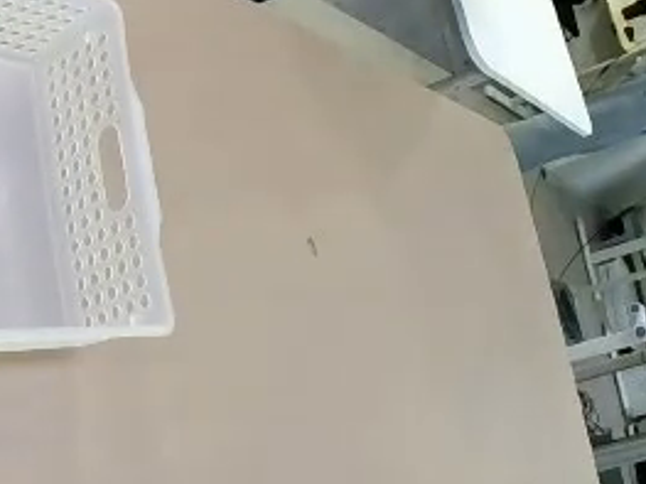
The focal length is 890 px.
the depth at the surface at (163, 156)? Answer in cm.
63.6
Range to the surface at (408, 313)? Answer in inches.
33.5
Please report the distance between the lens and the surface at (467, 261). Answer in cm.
99.4
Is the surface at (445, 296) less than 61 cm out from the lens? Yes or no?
No
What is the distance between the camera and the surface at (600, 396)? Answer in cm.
361.2
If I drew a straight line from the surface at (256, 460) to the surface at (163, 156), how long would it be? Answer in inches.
8.9
